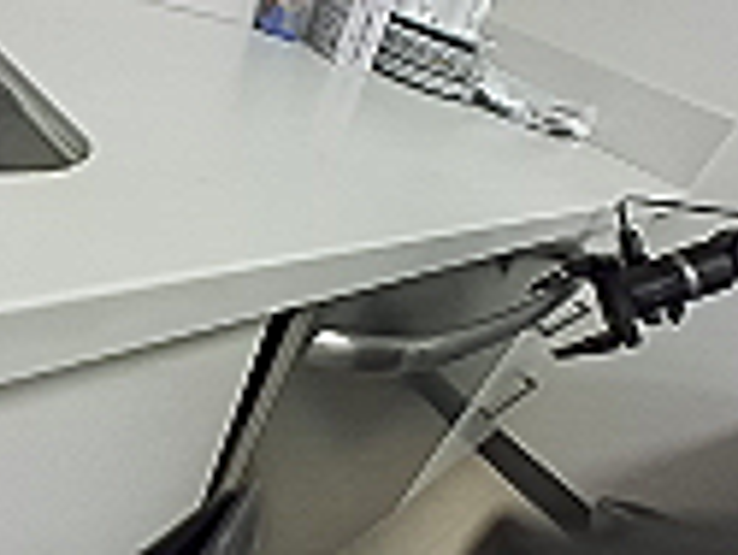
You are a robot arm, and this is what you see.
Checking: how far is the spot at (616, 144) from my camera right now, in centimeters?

Approx. 123.2cm.

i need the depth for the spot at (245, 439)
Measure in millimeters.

Approx. 440mm.

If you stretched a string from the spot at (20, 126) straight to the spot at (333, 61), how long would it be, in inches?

Approx. 25.0in.

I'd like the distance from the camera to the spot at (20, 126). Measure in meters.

Approx. 0.379m.

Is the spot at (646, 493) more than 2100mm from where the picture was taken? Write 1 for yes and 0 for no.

0

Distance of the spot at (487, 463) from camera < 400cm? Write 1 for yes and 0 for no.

1

